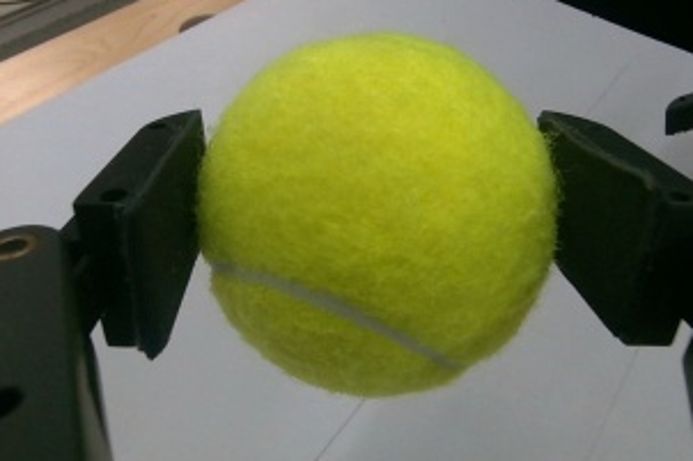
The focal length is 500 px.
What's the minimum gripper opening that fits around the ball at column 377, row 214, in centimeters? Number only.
6.7

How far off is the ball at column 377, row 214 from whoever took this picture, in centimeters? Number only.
8.0

